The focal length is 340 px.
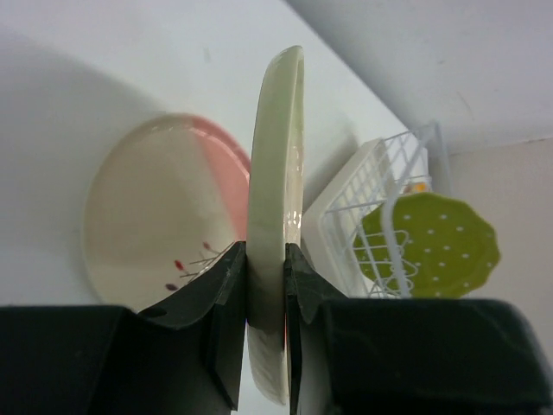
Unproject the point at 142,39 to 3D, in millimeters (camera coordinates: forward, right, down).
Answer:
(290, -119, -150)

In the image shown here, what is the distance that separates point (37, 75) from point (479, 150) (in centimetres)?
112.8

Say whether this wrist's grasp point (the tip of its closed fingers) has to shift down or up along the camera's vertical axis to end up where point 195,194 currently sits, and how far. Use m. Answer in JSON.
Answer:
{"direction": "up", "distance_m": 0.033}

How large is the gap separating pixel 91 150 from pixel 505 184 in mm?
1081

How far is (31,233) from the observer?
8.69 inches

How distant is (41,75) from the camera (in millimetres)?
228

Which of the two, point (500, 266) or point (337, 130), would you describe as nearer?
point (337, 130)

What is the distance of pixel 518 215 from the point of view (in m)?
0.94

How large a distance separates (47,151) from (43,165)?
1.0 cm

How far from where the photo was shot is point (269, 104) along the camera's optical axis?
0.12 metres

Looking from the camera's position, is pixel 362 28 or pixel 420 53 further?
pixel 420 53

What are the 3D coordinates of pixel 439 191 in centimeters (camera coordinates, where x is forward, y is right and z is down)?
(108.6, 51.9, -6.7)

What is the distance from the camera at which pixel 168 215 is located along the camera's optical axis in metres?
0.28

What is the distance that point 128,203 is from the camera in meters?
0.26

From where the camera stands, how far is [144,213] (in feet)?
0.88

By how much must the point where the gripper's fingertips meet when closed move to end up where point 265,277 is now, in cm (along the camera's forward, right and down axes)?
(-3.5, 0.1, 0.6)

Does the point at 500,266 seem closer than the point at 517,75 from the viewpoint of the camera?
No

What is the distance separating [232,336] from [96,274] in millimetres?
197

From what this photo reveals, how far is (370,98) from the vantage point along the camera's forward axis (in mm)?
680

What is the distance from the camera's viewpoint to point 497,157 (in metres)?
1.00

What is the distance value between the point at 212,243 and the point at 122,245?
0.09 m

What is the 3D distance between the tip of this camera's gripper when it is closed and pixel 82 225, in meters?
0.17

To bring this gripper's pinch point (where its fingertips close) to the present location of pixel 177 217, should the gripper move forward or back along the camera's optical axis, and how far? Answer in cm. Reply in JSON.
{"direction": "forward", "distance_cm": 14.3}

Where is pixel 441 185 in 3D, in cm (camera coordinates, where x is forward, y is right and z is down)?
(108.3, 52.3, -8.6)

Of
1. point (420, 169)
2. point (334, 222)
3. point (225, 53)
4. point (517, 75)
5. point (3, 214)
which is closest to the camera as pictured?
point (3, 214)

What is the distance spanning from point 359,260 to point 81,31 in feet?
1.47

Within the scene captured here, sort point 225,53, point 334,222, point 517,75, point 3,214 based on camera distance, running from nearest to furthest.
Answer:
point 3,214
point 225,53
point 334,222
point 517,75
